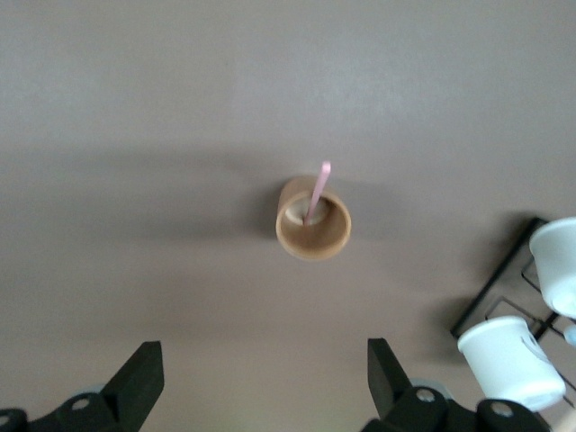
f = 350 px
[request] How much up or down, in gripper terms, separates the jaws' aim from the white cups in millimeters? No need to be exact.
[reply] Down: 132 millimeters.
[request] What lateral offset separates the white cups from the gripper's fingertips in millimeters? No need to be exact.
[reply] Right: 294 millimeters.
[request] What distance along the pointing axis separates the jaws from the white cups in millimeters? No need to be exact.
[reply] 229 millimeters.
